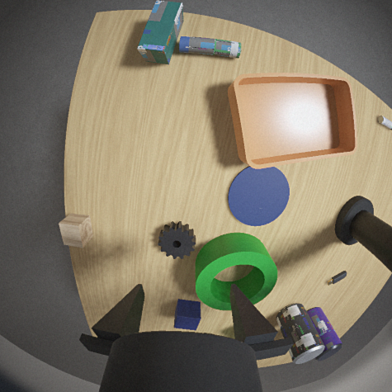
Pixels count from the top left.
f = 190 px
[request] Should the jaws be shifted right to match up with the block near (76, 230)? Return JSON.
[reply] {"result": false}
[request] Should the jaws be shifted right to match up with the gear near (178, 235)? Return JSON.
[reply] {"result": false}
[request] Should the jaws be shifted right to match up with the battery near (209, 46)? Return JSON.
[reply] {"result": true}
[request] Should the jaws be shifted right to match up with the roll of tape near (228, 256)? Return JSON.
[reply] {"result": true}
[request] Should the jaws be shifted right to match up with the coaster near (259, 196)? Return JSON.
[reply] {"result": true}
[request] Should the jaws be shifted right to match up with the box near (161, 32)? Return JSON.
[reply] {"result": false}
